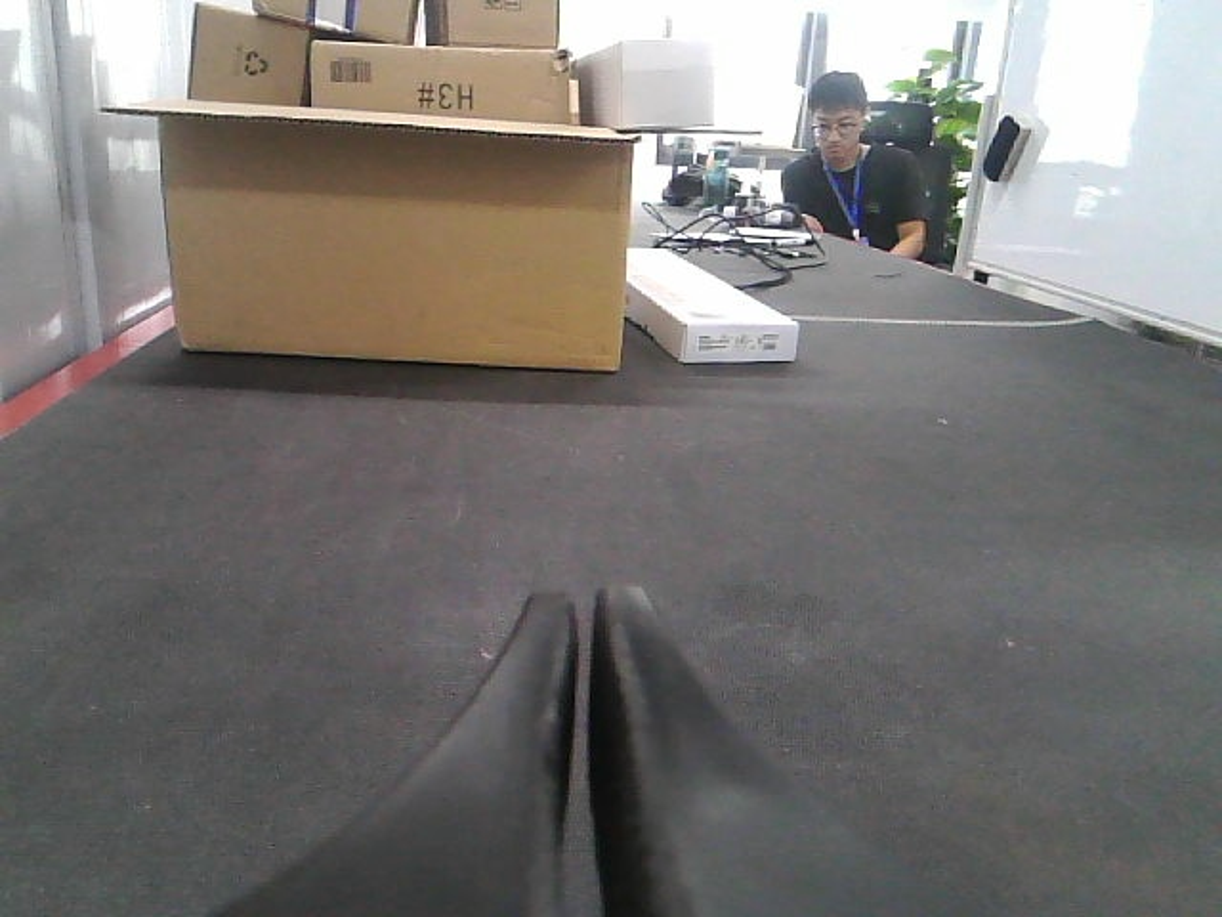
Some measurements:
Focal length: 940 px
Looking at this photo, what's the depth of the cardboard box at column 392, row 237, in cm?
Estimated at 93.3 cm.
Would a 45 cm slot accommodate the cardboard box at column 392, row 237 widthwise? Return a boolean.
True
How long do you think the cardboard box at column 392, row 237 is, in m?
0.444 m.
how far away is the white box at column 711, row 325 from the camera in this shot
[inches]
It's about 41.3 in away.
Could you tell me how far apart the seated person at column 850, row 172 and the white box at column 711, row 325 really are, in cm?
Around 234.4 cm, point to point.
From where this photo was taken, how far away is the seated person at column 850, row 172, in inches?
124.4 in from the camera.
